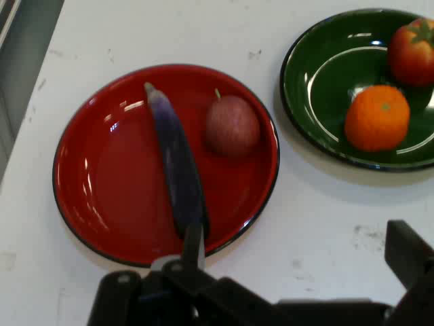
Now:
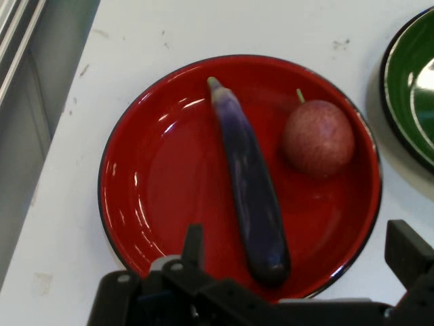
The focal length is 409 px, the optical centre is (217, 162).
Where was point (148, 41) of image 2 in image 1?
[96, 58]
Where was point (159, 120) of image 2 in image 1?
[104, 120]
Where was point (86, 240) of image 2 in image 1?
[44, 222]
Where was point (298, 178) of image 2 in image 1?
[220, 160]
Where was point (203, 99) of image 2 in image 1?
[141, 101]
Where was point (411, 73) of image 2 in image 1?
[306, 75]
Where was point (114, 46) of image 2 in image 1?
[67, 63]
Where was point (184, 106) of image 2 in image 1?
[125, 108]
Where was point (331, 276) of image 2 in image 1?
[239, 229]
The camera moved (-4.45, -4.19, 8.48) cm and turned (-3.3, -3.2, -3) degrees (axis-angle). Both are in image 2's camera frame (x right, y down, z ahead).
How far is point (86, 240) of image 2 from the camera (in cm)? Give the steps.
Match in image 1: (44, 222)
Lens distortion: small
With the camera's turn undone = (44, 222) rotated by (3.3, 3.2, 3) degrees = (69, 189)
Parallax in y = 189 - 240 = -51 px
Pixels from centre = 189 - 162 = 27 px
Depth = (focal length * move down - pixels from centre * move ahead) / parallax = (409 * (-4.19) - 27 * 8.48) / (-51) = (-1713.71 - 228.96) / (-51) = -1942.67 / (-51) = 38.1 cm
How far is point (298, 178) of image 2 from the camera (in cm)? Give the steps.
Match in image 1: (220, 160)
Lens distortion: small
With the camera's turn undone = (220, 160) rotated by (3.3, 3.2, 3) degrees = (244, 137)
Parallax in x = 244 - 298 = -54 px
Pixels from centre = 244 - 217 = 27 px
Depth = (focal length * move right - pixels from centre * move ahead) / parallax = (409 * (-4.45) - 27 * 8.48) / (-54) = (-1820.05 - 228.96) / (-54) = -2049.01 / (-54) = 37.9 cm
